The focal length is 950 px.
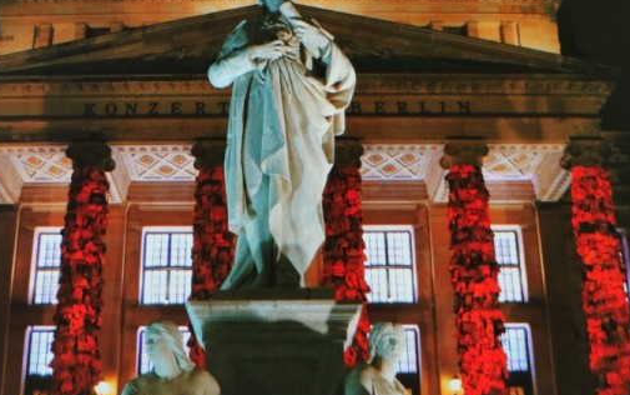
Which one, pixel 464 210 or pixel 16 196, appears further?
pixel 16 196

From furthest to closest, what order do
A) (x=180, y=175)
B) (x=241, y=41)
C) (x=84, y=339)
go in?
(x=180, y=175) > (x=84, y=339) > (x=241, y=41)

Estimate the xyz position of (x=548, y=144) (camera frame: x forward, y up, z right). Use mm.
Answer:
(32259, 1794, 7848)

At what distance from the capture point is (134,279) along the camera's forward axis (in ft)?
118

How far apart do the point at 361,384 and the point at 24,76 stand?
28032 mm

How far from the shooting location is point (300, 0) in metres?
36.0

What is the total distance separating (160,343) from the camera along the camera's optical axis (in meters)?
6.20

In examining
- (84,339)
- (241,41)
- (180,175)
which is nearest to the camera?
(241,41)

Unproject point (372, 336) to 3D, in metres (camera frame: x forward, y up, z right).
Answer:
(6.58, -0.95, 0.39)

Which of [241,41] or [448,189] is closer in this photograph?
[241,41]

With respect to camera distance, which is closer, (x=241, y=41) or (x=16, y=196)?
(x=241, y=41)

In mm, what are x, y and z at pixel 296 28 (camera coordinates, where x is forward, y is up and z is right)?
(7591, 1357, -150)

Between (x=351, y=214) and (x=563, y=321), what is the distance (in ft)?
35.5

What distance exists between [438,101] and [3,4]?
57.6 ft

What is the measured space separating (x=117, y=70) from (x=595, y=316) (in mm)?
17419

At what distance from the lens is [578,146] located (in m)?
31.9

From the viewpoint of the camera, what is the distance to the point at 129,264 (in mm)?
36302

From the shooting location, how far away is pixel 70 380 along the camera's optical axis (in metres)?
27.9

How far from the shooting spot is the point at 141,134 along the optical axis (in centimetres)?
3159

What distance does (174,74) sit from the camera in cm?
3160

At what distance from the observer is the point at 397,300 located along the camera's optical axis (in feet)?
120

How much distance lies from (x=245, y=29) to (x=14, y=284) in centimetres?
3050

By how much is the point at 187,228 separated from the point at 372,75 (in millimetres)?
10047
